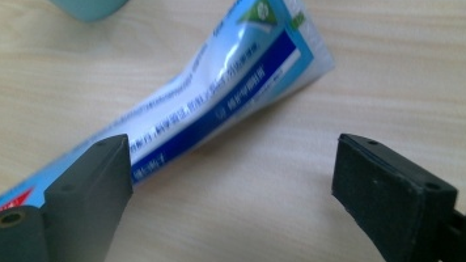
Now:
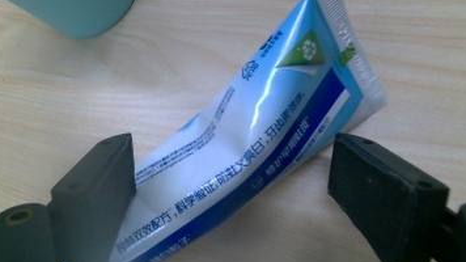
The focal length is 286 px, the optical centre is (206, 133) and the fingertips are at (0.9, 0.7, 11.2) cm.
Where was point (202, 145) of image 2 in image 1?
[181, 91]
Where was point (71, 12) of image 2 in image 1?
out of view
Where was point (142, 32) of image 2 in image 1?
[140, 15]
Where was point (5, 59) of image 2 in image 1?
[22, 39]
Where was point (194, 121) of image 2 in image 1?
[177, 76]
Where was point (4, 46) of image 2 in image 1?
[22, 29]
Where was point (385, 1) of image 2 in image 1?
out of view
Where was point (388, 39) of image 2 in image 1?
[337, 18]
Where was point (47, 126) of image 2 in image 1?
[56, 92]
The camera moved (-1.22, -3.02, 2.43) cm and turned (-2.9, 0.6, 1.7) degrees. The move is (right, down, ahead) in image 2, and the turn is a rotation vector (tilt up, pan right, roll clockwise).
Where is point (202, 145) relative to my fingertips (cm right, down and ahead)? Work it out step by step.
Match in image 1: (181, 91)
Lens distortion: small
Corrected for the turn = (181, 91) rotated by (2.9, -0.6, -1.7) degrees = (176, 77)
Disparity in y = 77 - 145 = -68 px
Pixels from centre = 77 - 133 = -56 px
Depth = (focal length · move down - pixels from centre · move ahead) / disparity = (286 · (-3.02) - (-56) · 2.43) / (-68) = (-863.72 - (-136.08)) / (-68) = -727.64 / (-68) = 10.7 cm
Right of the camera = (x - centre x) · depth / focal length = (202 - 206) · 10.7 / 286 = -0.1 cm
Down from the camera = (y - centre y) · depth / focal length = (145 - 133) · 10.7 / 286 = 0.4 cm
Offset = (right, down, depth) - fingertips = (-0.1, 0.4, 10.7) - (0.9, 0.7, 11.2) = (-1.0, -0.3, -0.5) cm
Is that point where the fingertips would close? yes
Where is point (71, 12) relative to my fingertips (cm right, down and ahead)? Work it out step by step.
Match in image 1: out of view, so can't triangulate
Estimated depth ≈ 14.9 cm
Right of the camera = (x - centre x) · depth / focal length = (71 - 206) · 14.9 / 286 = -7.0 cm
Down from the camera = (y - centre y) · depth / focal length = (12 - 133) · 14.9 / 286 = -6.3 cm
Offset = (right, down, depth) - fingertips = (-7.0, -6.3, 14.9) - (0.9, 0.7, 11.2) = (-7.9, -7.0, 3.7) cm
Is that point where the fingertips would close? no
